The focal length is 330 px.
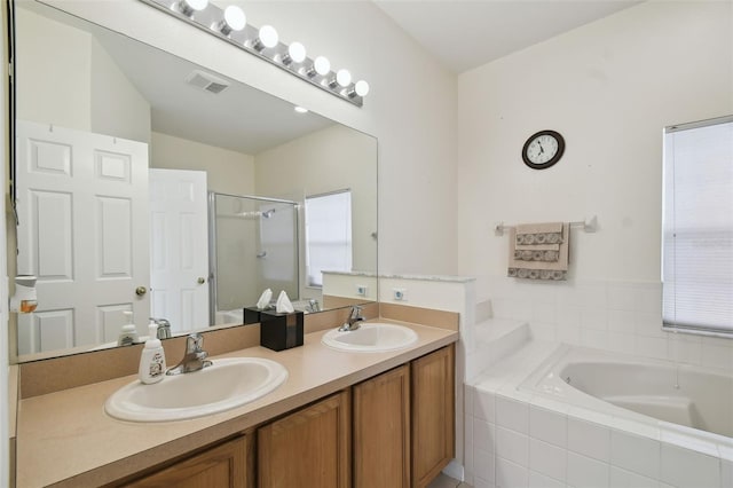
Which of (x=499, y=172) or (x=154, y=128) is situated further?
(x=499, y=172)

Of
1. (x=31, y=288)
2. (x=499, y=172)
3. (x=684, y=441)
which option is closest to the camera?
(x=31, y=288)

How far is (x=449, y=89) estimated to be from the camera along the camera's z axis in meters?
2.99

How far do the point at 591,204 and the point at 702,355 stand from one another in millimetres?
1133

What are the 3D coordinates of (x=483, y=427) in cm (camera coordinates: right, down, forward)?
(61, 95, 171)

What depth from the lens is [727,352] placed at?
197 centimetres

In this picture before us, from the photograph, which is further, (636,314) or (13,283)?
(636,314)

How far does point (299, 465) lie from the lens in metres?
1.04

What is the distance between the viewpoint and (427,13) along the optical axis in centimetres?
228

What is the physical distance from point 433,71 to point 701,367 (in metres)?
2.77

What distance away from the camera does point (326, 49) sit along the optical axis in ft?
6.30

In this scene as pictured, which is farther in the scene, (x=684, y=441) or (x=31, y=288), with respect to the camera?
(x=684, y=441)

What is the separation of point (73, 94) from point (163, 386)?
990 mm

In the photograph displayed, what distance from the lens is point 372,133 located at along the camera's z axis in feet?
7.18

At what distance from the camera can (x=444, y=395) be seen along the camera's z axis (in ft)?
5.62

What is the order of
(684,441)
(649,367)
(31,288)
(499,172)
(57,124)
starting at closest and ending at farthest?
(31,288) → (57,124) → (684,441) → (649,367) → (499,172)

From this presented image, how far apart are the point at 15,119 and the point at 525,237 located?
2.86 meters

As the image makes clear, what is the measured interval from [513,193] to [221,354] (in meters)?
2.49

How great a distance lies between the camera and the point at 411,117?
2516 millimetres

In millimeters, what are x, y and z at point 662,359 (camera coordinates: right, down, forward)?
(1934, 752, 2162)

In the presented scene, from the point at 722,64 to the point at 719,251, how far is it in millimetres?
1126

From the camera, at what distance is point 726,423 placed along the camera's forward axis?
188 centimetres

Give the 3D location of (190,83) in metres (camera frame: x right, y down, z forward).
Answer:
(-0.74, -0.68, 1.40)
